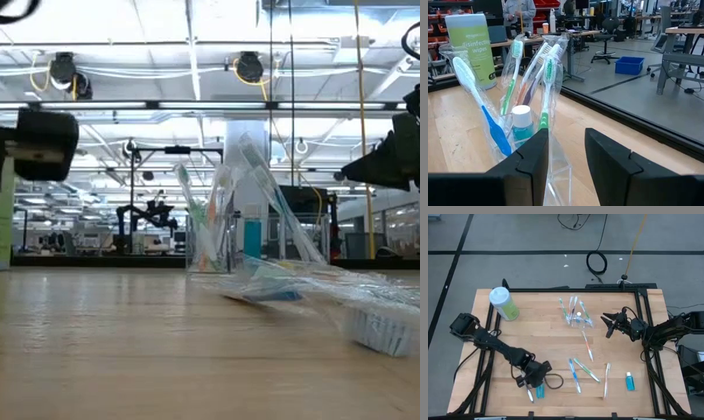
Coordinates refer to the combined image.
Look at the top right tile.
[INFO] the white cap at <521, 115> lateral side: left
